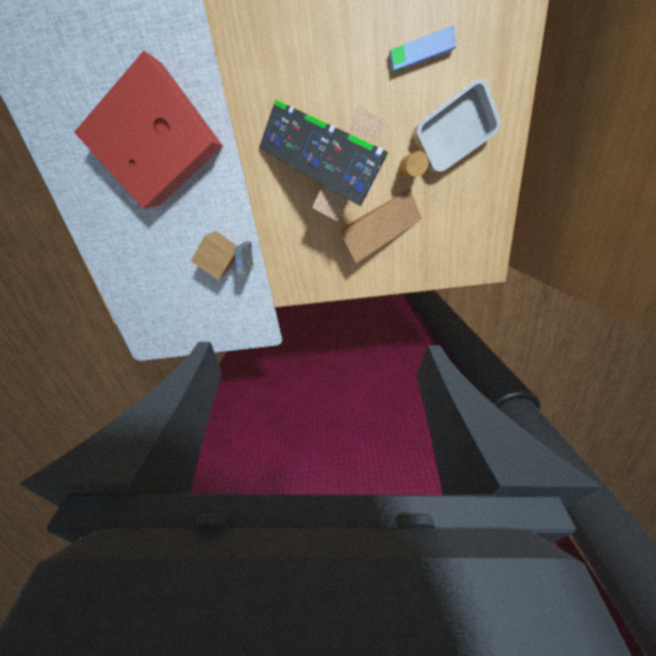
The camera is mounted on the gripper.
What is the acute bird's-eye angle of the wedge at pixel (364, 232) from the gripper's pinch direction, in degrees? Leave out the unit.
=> 31
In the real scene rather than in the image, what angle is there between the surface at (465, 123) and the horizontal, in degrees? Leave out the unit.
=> 0
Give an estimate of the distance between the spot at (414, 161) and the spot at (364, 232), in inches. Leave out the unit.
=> 3.8
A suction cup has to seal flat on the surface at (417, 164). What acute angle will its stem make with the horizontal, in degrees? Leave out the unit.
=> 90
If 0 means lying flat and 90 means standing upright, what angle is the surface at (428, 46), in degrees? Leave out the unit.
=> 0
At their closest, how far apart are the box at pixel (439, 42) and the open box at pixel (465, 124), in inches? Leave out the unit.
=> 1.5
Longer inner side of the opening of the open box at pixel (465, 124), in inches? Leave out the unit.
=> 3.0
